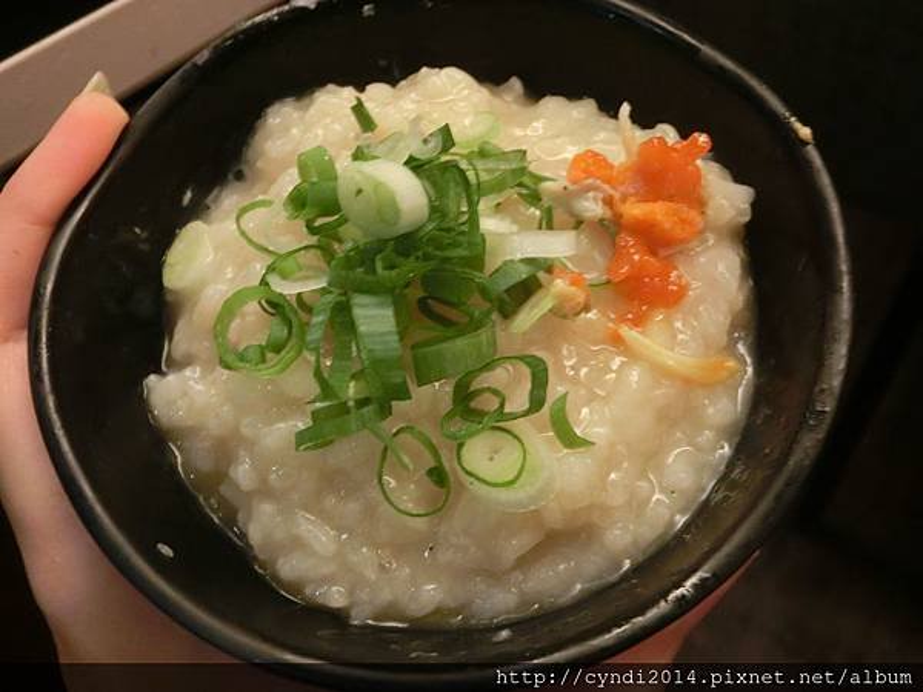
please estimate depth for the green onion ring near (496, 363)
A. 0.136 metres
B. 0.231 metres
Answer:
B
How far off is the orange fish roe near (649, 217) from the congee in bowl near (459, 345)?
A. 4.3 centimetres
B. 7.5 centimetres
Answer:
A
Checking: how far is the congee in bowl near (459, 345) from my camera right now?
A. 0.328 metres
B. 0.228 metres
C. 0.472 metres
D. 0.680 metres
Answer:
B
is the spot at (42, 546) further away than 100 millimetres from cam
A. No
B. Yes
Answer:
B
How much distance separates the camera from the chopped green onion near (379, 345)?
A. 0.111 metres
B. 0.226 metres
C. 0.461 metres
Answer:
B
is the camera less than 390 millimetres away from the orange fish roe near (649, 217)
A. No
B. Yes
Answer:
B
